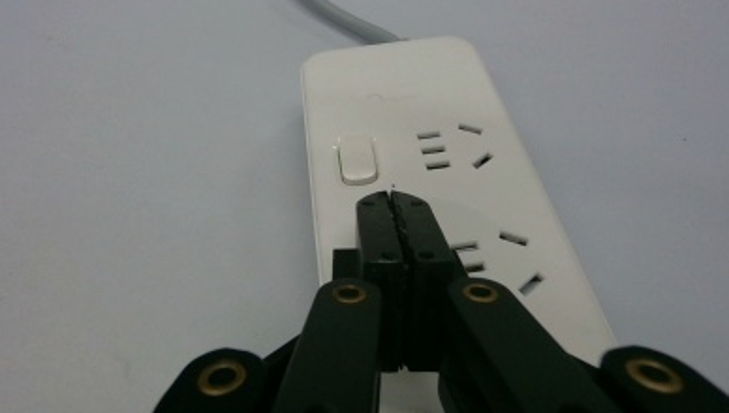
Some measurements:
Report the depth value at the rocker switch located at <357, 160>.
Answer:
About 13.0 centimeters.
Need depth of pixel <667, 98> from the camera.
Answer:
18.4 centimeters.
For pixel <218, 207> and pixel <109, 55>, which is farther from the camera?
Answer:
Pixel <109, 55> is further.
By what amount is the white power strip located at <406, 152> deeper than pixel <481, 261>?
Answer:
About 2.1 centimeters.
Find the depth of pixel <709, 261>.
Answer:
14.2 centimeters.
